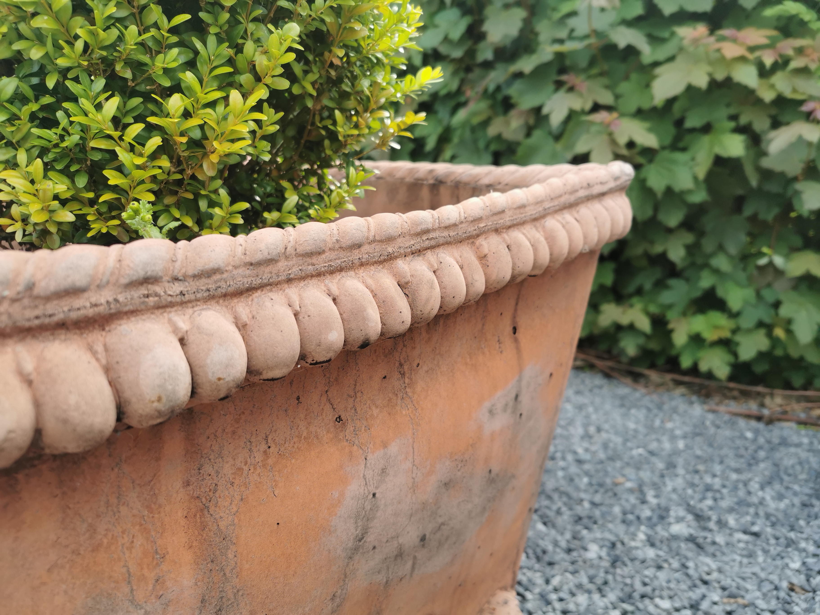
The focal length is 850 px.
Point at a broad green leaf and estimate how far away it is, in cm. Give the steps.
Pixel: (680, 75)
Edge pixels: (652, 93), (706, 60)
Size in pixels = √((706 - 652)² + (93 - 60)²) = 63 px
Actual size ≈ 11.0 cm
Depth = focal length × actual size / size in pixels = 850 × 11.0 / 63 = 148.4 cm
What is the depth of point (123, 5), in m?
0.732
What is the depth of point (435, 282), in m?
0.745
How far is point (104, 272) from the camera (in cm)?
64.7
